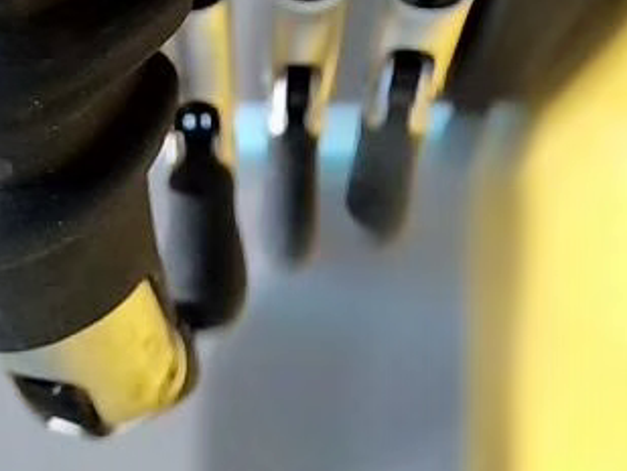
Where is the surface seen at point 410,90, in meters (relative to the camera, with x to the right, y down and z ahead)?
(0.022, -0.034, 0.146)

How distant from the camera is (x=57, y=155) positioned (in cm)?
6.8

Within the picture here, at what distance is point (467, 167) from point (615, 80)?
5.1cm

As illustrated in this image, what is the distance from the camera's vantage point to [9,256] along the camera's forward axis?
0.071 metres

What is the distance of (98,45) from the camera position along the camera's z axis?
5.8 cm

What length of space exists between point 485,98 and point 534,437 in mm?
108

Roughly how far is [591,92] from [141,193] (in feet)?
0.558

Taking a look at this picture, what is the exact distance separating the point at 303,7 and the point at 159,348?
0.251 feet

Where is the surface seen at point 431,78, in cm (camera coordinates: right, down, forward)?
(2.7, -3.7, 14.7)

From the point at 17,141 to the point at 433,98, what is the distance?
0.111 meters

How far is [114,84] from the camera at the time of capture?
67 millimetres

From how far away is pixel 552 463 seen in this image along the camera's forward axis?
0.162 m

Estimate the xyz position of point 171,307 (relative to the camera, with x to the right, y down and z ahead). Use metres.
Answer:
(-0.026, 0.013, 0.110)

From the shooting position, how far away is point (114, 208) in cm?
7.8

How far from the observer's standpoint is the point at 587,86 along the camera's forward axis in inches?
8.22

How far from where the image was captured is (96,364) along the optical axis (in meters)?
0.096

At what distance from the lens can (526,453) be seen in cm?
18.0
